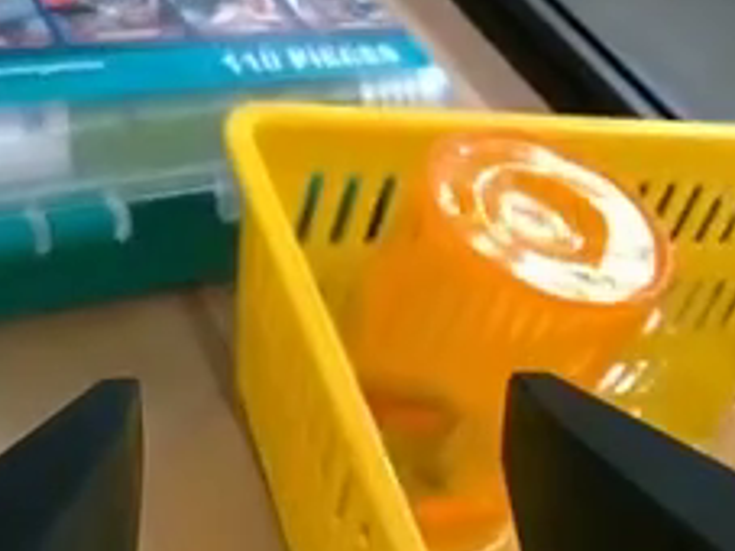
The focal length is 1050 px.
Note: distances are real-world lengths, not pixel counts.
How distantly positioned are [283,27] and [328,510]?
0.349 ft

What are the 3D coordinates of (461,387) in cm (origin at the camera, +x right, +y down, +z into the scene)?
(1.4, 1.7, 16.6)

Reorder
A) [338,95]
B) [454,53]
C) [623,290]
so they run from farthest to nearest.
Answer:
[454,53], [338,95], [623,290]

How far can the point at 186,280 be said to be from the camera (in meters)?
0.209

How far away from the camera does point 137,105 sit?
18.3 cm

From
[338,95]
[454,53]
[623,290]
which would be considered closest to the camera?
[623,290]

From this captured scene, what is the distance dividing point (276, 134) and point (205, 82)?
2.7cm

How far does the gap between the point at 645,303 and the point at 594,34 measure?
19.0cm

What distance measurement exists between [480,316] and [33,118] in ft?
0.264

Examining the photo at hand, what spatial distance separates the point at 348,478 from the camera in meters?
0.135

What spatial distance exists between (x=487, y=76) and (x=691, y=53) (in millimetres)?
2213

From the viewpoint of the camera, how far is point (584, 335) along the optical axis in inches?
6.12

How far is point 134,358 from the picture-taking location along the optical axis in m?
0.202

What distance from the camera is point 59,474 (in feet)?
0.264

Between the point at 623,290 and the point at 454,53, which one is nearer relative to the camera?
the point at 623,290

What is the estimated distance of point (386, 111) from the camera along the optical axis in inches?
7.23

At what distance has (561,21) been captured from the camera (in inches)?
13.04

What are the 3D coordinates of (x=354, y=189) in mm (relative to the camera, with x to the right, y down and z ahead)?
(-3, -15, 185)

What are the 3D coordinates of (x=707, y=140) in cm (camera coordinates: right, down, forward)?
(6.5, -2.6, 21.4)

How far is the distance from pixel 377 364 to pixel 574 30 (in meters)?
0.190

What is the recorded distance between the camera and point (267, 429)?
0.180 metres

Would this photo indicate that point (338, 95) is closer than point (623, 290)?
No
